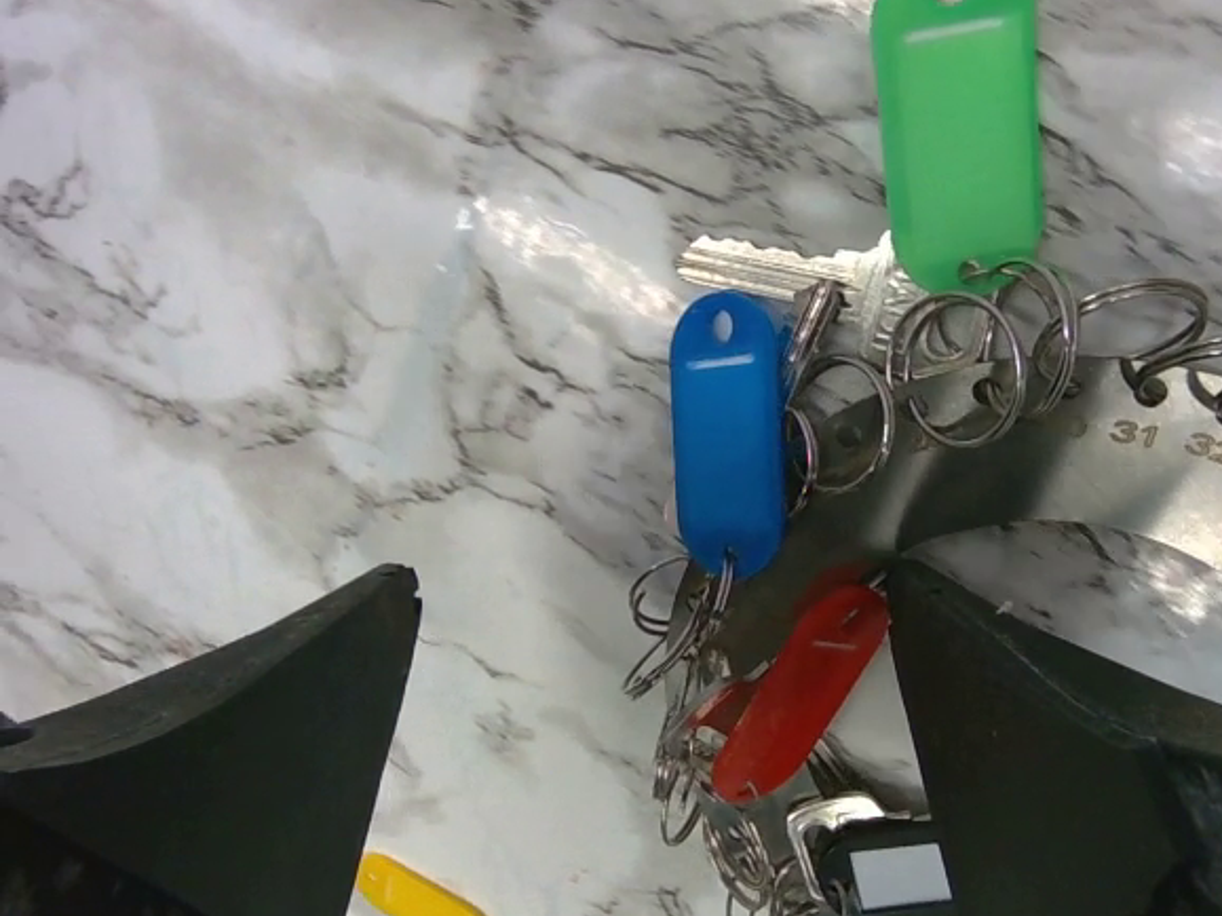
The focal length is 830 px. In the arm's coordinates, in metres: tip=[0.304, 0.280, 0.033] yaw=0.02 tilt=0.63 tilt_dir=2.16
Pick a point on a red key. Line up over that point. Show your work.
Red key: pixel (836, 636)
Going straight down, the gripper lands at: (683, 540)
Offset right in the picture ~ 0.033 m
Offset up in the picture ~ -0.009 m
Picture right, in the arm's axes = (cos(yaw), sin(yaw)) = (cos(0.02), sin(0.02)) = (1.000, 0.020)
Picture up, in the arm's axes = (-sin(yaw), cos(yaw)) = (-0.020, 1.000)
Move = offset right * picture right + offset up * picture up = 0.033 * (1.000, 0.020) + (-0.009) * (-0.020, 1.000) = (0.033, -0.008) m
New position = tip + move = (0.304, 0.280) + (0.033, -0.008) = (0.337, 0.272) m
Length of the move = sqrt(0.033**2 + (-0.008)**2) = 0.034 m
Lined up to begin with (within 0.02 m)? 0.034 >= 0.02, so no
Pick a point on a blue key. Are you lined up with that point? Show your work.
Blue key: pixel (729, 338)
Going straight down, the gripper lands at: (683, 540)
Offset right in the picture ~ 0.014 m
Offset up in the picture ~ 0.045 m
Picture right, in the arm's axes = (cos(yaw), sin(yaw)) = (cos(0.02), sin(0.02)) = (1.000, 0.020)
Picture up, in the arm's axes = (-sin(yaw), cos(yaw)) = (-0.020, 1.000)
Move = offset right * picture right + offset up * picture up = 0.014 * (1.000, 0.020) + 0.045 * (-0.020, 1.000) = (0.013, 0.045) m
New position = tip + move = (0.304, 0.280) + (0.013, 0.045) = (0.317, 0.325) m
Length of the move = sqrt(0.013**2 + 0.045**2) = 0.047 m
Lined up (within 0.02 m)? 0.047 >= 0.02, so no
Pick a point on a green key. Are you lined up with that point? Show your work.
Green key: pixel (955, 60)
Going straight down, the gripper lands at: (683, 540)
Offset right in the picture ~ 0.044 m
Offset up in the picture ~ 0.084 m
Picture right, in the arm's axes = (cos(yaw), sin(yaw)) = (cos(0.02), sin(0.02)) = (1.000, 0.020)
Picture up, in the arm's axes = (-sin(yaw), cos(yaw)) = (-0.020, 1.000)
Move = offset right * picture right + offset up * picture up = 0.044 * (1.000, 0.020) + 0.084 * (-0.020, 1.000) = (0.042, 0.085) m
New position = tip + move = (0.304, 0.280) + (0.042, 0.085) = (0.346, 0.365) m
Length of the move = sqrt(0.042**2 + 0.085**2) = 0.095 m
Lined up (within 0.02 m)? 0.095 >= 0.02, so no
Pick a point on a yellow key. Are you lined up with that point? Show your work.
Yellow key: pixel (395, 889)
Going straight down, the gripper lands at: (683, 540)
Offset right in the picture ~ -0.094 m
Offset up in the picture ~ -0.130 m
Picture right, in the arm's axes = (cos(yaw), sin(yaw)) = (cos(0.02), sin(0.02)) = (1.000, 0.020)
Picture up, in the arm's axes = (-sin(yaw), cos(yaw)) = (-0.020, 1.000)
Move = offset right * picture right + offset up * picture up = -0.094 * (1.000, 0.020) + (-0.130) * (-0.020, 1.000) = (-0.091, -0.132) m
New position = tip + move = (0.304, 0.280) + (-0.091, -0.132) = (0.213, 0.148) m
Length of the move = sqrt((-0.091)**2 + (-0.132)**2) = 0.160 m
Lined up (within 0.02 m)? 0.160 >= 0.02, so no
